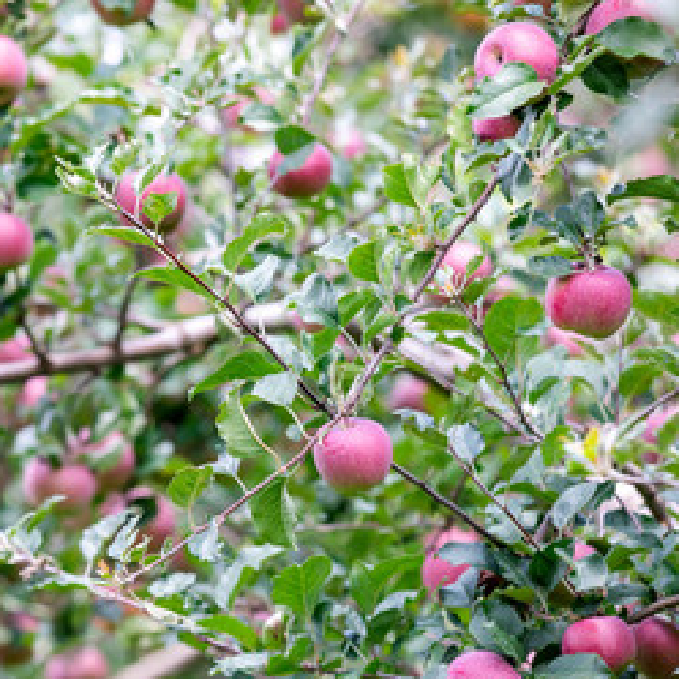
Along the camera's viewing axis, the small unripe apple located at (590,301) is 1.7 metres out.
